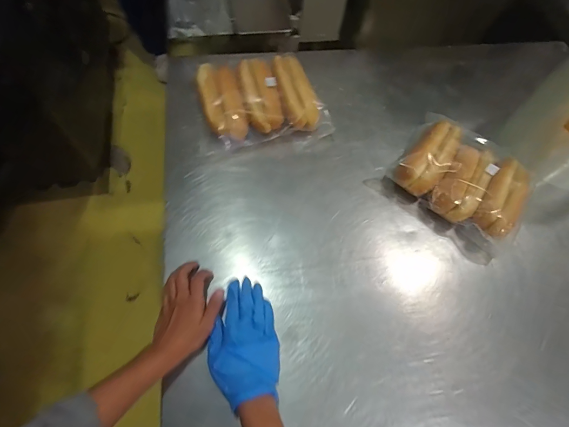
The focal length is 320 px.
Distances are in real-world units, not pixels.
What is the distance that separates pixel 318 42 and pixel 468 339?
968 millimetres

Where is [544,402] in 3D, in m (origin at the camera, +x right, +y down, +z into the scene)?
(0.376, 0.274, 0.460)

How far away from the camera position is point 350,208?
58.7 cm

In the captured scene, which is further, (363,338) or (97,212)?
(97,212)

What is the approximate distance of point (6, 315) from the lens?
130.3 centimetres

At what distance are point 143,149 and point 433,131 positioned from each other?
159.3 centimetres

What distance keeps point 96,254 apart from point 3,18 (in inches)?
37.96

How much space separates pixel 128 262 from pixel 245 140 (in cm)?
121.5

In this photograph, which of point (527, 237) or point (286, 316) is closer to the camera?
point (286, 316)

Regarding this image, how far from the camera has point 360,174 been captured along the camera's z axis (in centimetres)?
61.9

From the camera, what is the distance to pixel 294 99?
622 mm

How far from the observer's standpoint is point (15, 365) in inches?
49.42

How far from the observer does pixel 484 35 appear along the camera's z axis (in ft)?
3.38

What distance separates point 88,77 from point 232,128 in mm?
1367

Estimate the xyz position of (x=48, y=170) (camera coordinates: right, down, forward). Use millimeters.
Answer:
(-1042, -190, 1403)

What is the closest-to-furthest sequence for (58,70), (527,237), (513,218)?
1. (513,218)
2. (527,237)
3. (58,70)

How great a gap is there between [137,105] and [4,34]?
868 mm

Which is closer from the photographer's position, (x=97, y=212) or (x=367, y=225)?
(x=367, y=225)

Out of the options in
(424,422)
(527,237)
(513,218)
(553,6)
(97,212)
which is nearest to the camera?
(424,422)

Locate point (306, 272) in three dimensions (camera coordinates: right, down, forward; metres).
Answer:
(0.037, 0.098, 0.529)

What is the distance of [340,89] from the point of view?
2.289 feet

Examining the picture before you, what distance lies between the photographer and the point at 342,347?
1.568 ft

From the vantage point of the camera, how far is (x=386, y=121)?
2.198 ft
